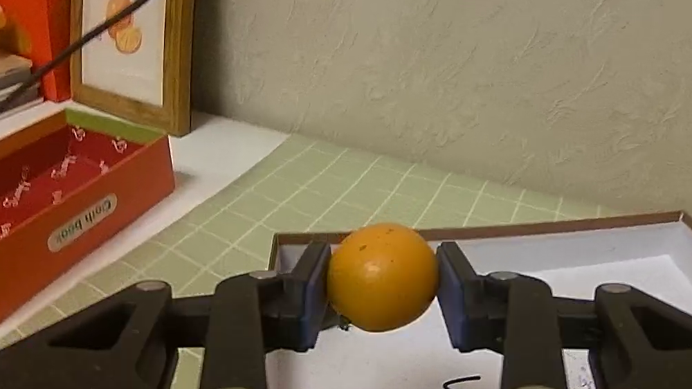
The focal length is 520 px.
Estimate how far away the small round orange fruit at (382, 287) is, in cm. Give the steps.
Real size ≈ 3.0 cm
Edge pixels: (382, 223), (382, 332)
Apparent size = 332 - 223 = 109 px
Depth = focal length * real size / apparent size = 520 * 3.0 / 109 = 14.3 cm
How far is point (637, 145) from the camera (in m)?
0.464
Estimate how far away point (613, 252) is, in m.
0.385
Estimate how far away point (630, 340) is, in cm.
7.4
